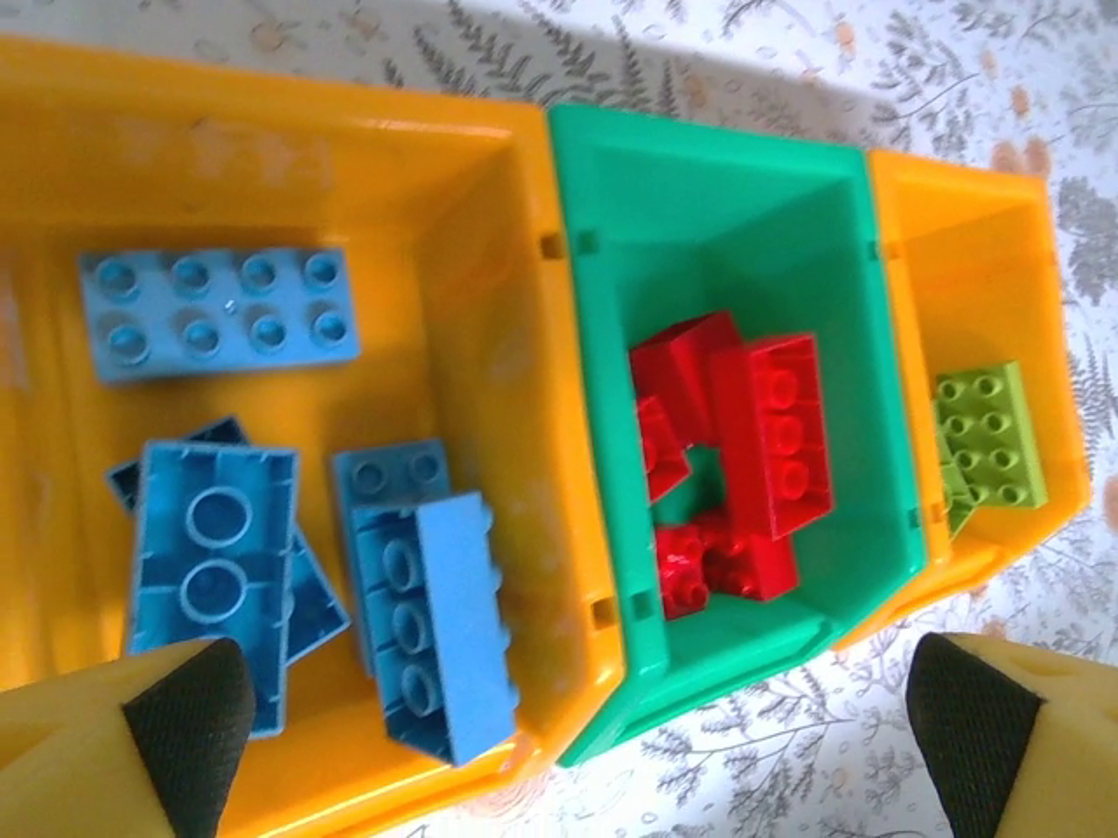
<question>I want to know how far the light green lego at (980, 402) is from the camera. Roughly is fine. Tell me briefly.</question>
<answer>Approximately 293 mm.</answer>
<question>Grasp planning: width of the blue lego at (193, 313)? Roughly is fine. Answer in a sentence.</question>
<answer>I'd say 31 mm.</answer>
<question>How far off is the orange-yellow bin at (968, 245) from whoever took this picture? Roughly is fine. Answer in a sentence.</question>
<answer>It's 302 mm away.</answer>
<question>So how long's the light green lego at (980, 402)? Roughly is fine. Tell me briefly.</question>
<answer>Probably 59 mm.</answer>
<question>How far from the blue brick at (320, 618) is the blue lego at (193, 313)? Roughly is fine. Tell me briefly.</question>
<answer>85 mm</answer>
<question>What distance separates the light green lego at (980, 402) from the orange-yellow bin at (968, 245)? Roughly is fine. Answer in a sentence.</question>
<answer>It comes to 71 mm.</answer>
